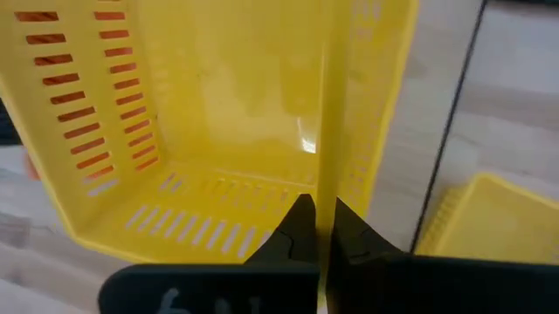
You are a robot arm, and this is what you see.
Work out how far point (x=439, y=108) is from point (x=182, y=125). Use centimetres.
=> 21.1
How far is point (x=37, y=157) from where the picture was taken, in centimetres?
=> 13.9
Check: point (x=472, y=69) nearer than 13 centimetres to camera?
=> no
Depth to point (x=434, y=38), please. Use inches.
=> 9.3
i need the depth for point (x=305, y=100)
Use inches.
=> 6.9
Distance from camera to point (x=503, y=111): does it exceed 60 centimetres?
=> no
